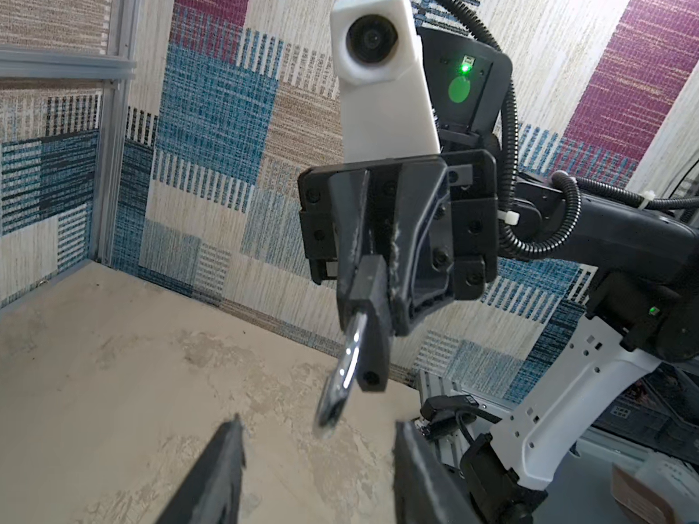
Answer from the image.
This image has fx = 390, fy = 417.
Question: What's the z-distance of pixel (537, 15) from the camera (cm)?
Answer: About 58.7 cm

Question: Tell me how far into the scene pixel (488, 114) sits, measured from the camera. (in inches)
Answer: About 10.3 in

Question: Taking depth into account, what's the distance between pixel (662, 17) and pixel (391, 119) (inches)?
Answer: About 25.8 in

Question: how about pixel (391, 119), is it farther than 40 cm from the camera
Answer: No

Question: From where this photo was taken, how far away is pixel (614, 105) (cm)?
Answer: About 63.4 cm

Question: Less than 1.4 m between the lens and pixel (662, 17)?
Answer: Yes

